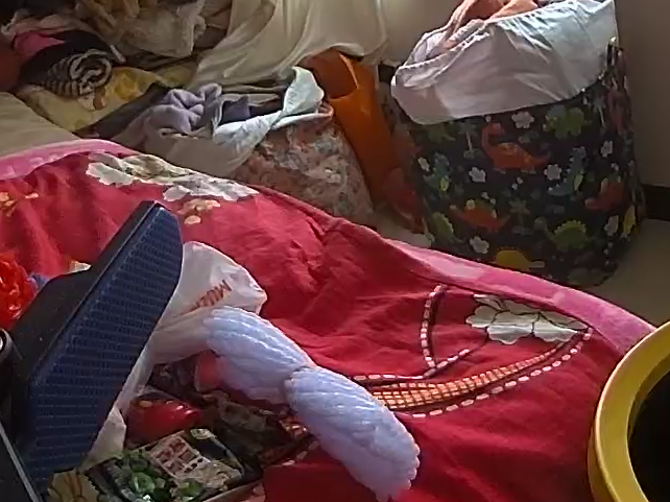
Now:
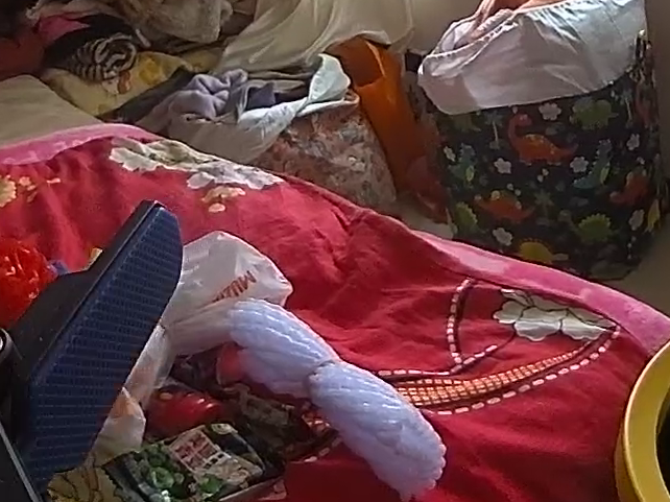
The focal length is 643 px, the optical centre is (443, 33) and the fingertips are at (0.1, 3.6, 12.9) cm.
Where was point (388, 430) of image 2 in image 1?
[362, 431]
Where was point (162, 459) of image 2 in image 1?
[143, 465]
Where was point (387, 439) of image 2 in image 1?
[362, 440]
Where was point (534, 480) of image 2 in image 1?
[510, 480]
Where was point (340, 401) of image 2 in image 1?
[315, 404]
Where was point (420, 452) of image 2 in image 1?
[394, 452]
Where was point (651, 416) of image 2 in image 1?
[622, 416]
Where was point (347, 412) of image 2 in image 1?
[322, 415]
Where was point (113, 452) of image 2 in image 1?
[96, 458]
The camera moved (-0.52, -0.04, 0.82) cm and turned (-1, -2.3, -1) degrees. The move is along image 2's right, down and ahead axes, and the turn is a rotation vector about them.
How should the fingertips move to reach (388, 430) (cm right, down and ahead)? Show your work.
Same point in image 1: (362, 431)
Lens distortion: too large to triangulate
Depth by eye ≈ 24.4 cm
Right of the camera ≈ -2.4 cm
Down from the camera ≈ 17.6 cm
Offset = (right, down, depth) − fingertips = (-2.4, 17.6, 24.4) − (0.1, 3.6, 12.9) = (-2.5, 14.0, 11.5) cm
Between the fingers? no
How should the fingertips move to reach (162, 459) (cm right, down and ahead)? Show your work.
Same point in image 1: (143, 465)
Lens distortion: too large to triangulate
Depth by eye ≈ 22.9 cm
Right of the camera ≈ -13.2 cm
Down from the camera ≈ 19.9 cm
Offset = (right, down, depth) − fingertips = (-13.2, 19.9, 22.9) − (0.1, 3.6, 12.9) = (-13.3, 16.3, 10.0) cm
Between the fingers? no
